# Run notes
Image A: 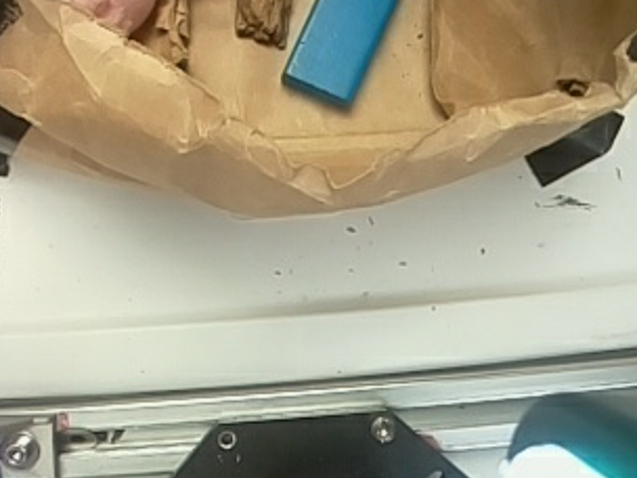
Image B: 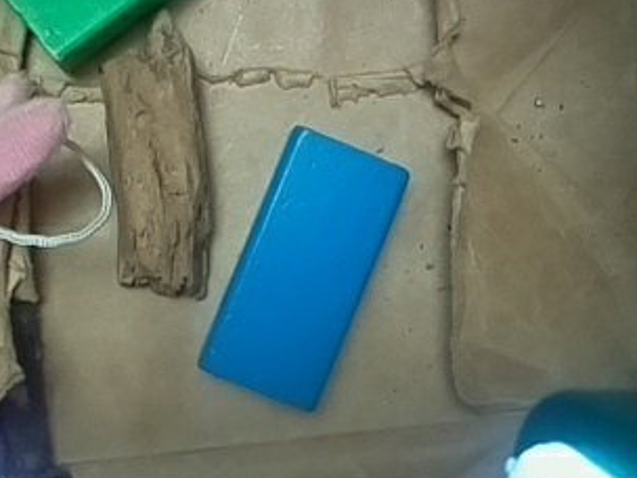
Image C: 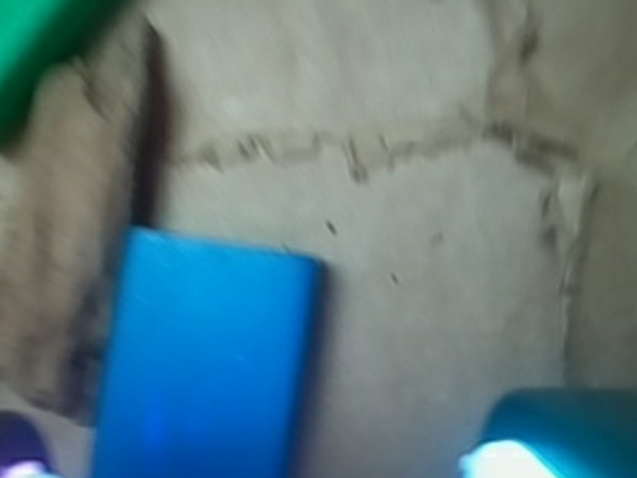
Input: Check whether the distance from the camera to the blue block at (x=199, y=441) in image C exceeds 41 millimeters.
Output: yes
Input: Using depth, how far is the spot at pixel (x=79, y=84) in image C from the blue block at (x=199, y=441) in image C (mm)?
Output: 60 millimeters
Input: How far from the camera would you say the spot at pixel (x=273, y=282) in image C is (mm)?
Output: 101 millimeters
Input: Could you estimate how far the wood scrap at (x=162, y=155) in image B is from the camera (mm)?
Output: 155 millimeters
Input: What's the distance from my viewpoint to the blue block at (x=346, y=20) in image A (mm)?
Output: 277 millimeters
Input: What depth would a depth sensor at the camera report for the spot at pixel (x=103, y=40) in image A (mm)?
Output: 159 millimeters
